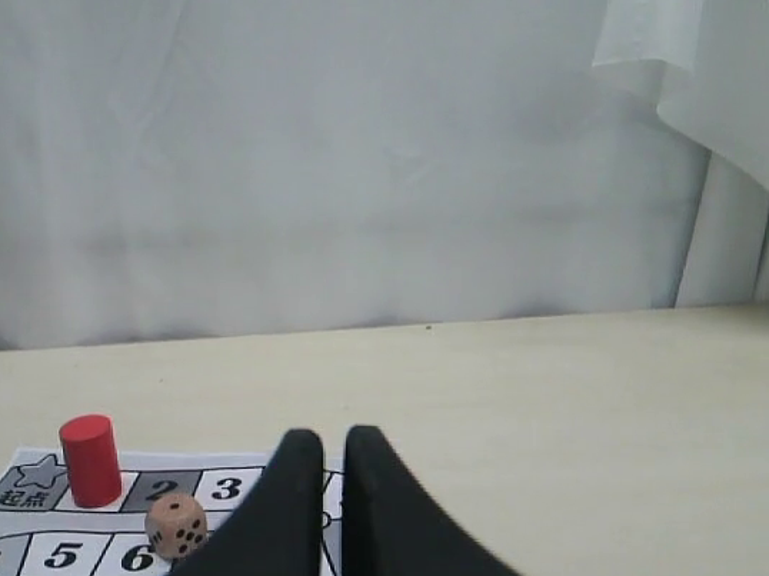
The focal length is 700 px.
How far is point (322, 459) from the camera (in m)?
0.10
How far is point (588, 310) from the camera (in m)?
0.76
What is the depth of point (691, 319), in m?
0.72
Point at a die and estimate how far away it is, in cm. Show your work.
Location: (176, 518)
Edges: (149, 538), (204, 511)
Size in the image = √((204 - 149)² + (538 - 511)²) = 61 px
True size ≈ 3.6 cm
Depth = focal length × true size / size in the image = 700 × 3.6 / 61 = 41.3 cm
